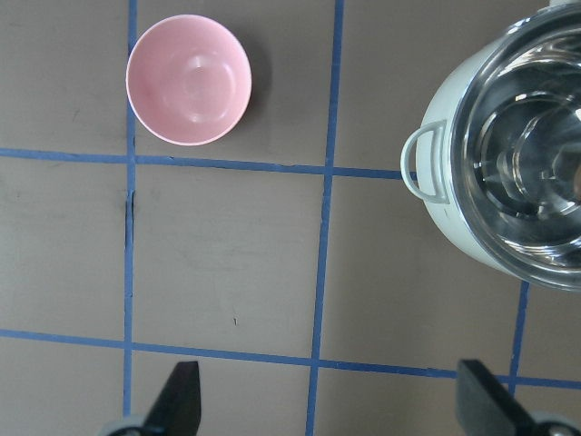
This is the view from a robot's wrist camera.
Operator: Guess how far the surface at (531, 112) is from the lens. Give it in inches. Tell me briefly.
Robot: Depth: 16.9 inches.
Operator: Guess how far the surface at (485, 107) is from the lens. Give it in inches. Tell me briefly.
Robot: Depth: 16.7 inches.
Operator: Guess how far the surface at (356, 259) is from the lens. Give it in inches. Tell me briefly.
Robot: Depth: 19.9 inches.
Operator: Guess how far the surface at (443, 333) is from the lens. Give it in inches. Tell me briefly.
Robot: Depth: 20.0 inches.
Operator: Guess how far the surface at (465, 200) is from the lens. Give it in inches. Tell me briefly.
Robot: Depth: 14.1 inches.
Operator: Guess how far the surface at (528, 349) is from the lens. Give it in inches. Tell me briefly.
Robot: Depth: 19.8 inches.
